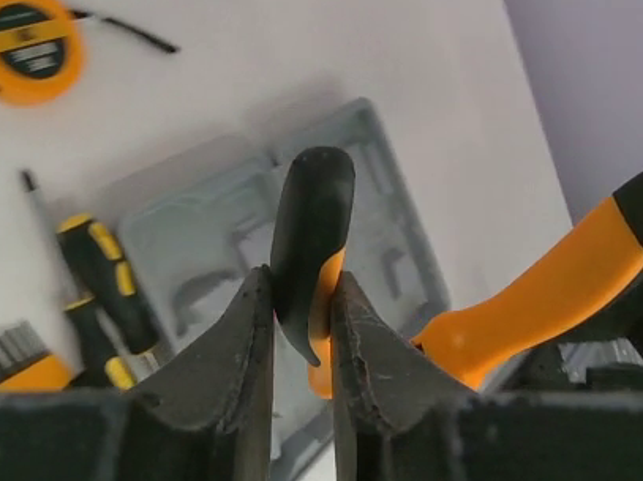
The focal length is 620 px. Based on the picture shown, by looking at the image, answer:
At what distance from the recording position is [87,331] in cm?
31.8

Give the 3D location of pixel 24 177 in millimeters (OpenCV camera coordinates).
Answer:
(-155, -33, 316)

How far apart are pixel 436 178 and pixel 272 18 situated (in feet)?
0.729

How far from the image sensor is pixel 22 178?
0.316m

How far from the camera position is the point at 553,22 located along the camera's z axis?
0.747m

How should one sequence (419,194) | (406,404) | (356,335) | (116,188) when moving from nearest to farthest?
(406,404), (356,335), (116,188), (419,194)

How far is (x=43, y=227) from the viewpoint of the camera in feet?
1.052

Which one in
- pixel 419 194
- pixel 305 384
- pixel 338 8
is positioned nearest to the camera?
pixel 305 384

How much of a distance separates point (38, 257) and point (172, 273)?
77mm

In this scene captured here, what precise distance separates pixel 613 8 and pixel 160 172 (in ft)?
1.941

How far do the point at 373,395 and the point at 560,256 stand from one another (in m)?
0.078

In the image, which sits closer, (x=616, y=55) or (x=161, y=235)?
(x=161, y=235)

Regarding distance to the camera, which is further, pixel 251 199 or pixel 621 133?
pixel 621 133

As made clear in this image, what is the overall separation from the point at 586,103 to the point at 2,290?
701mm

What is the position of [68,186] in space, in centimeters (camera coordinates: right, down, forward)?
(-13.8, -2.9, 33.3)

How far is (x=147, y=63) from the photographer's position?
0.376m

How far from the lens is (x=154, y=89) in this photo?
0.377m

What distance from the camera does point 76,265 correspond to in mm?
315

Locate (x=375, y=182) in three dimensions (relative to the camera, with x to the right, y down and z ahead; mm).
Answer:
(43, -47, 496)

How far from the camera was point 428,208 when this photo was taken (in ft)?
1.857

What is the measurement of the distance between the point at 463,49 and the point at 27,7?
1.520ft

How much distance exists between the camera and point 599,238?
5.01 inches
